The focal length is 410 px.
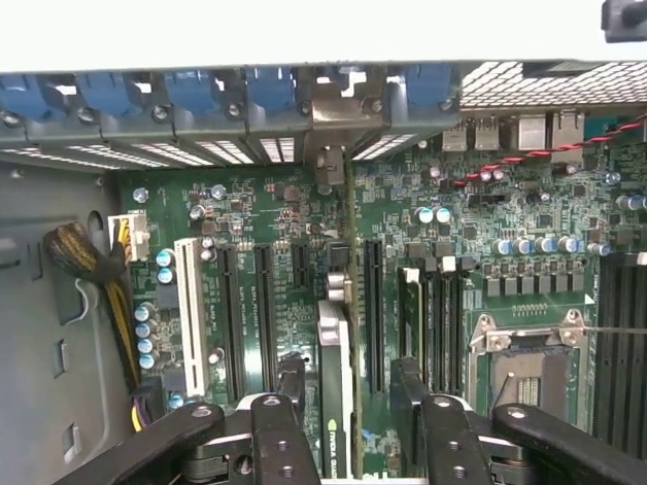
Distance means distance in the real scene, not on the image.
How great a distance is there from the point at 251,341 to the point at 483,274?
0.14 metres

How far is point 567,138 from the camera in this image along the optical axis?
204 millimetres

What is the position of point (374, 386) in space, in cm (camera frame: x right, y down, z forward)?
(3.0, 8.5, 23.8)

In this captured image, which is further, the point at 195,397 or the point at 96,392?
the point at 195,397

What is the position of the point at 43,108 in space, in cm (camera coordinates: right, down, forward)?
(-7.1, -3.4, 10.3)

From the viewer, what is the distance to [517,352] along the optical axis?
243 mm

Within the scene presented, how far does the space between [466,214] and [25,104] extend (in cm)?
20.6

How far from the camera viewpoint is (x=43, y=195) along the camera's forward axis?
16.3cm

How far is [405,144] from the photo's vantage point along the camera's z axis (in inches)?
6.45

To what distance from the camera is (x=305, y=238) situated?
0.23 m

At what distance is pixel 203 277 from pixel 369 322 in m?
0.10

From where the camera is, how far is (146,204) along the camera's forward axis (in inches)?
8.71

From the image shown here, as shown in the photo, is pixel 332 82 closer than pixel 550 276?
Yes

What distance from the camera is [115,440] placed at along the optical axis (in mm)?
211

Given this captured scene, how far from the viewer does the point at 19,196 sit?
14.8 centimetres

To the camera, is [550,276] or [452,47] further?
[550,276]

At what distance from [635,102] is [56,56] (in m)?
0.24
